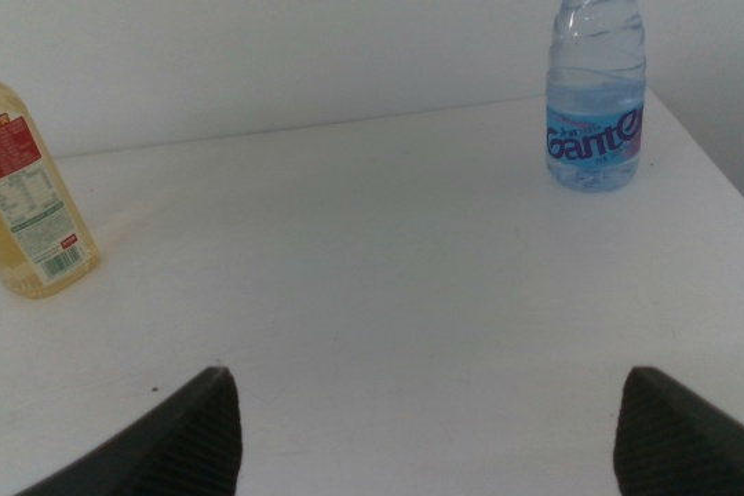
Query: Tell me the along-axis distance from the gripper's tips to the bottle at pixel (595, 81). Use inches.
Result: Something like 12.8 in.
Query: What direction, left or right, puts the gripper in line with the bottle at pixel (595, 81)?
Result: Right, no doubt.
